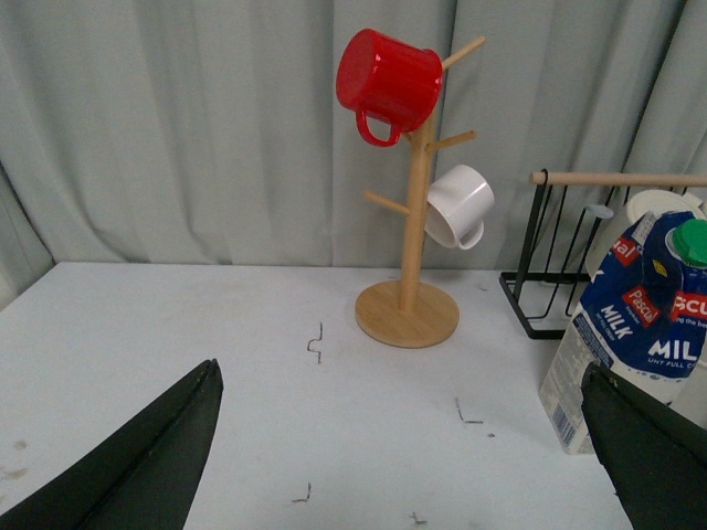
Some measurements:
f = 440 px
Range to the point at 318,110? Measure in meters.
Roughly 0.494 m from the viewpoint.
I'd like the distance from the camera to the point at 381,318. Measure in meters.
I'd estimate 0.514 m.
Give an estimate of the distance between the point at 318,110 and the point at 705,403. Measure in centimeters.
Roughly 46.0 cm.
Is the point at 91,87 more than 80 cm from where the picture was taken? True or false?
False
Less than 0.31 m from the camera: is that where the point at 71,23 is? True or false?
False
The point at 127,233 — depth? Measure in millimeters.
Roughly 600 mm.
